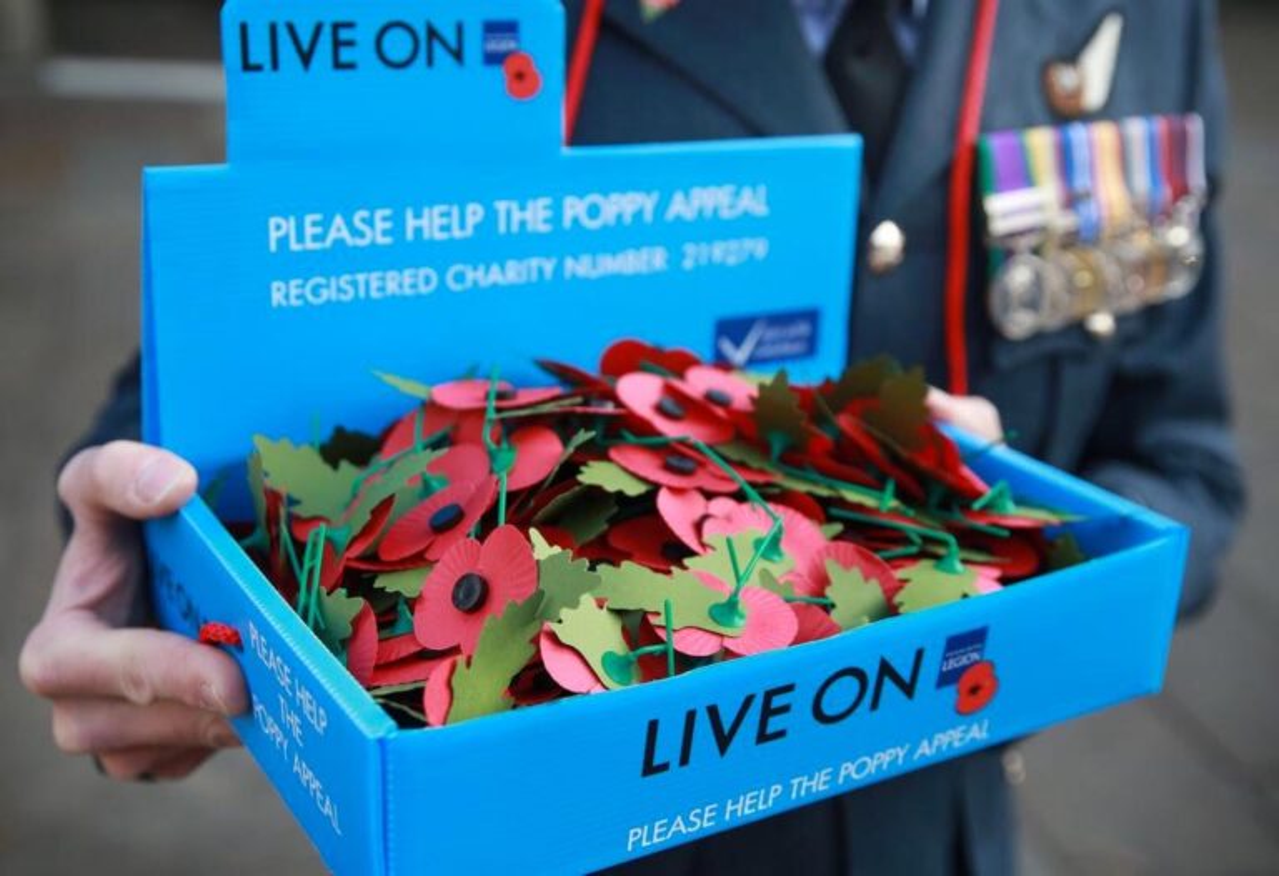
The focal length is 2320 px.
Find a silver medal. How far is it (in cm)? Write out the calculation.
Position in the image: (1021, 297)
Opposite edges: (1013, 340), (1030, 253)
Size in pixels = sqrt((1030 - 1013)**2 + (340 - 253)**2) = 89 px
Actual size ~ 3.8 cm
Distance from the camera = focal length * actual size / size in pixels = 2320 * 3.8 / 89 = 99.1 cm
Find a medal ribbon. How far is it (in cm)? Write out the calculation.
Position in the image: (1081, 180)
Opposite edges: (1073, 124), (1091, 242)
Size in pixels = sqrt((1091 - 1073)**2 + (242 - 124)**2) = 119 px
Actual size ~ 5.2 cm
Distance from the camera = focal length * actual size / size in pixels = 2320 * 5.2 / 119 = 101.4 cm
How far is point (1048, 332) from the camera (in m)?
1.02
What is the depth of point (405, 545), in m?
0.73
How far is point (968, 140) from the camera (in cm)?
97.6
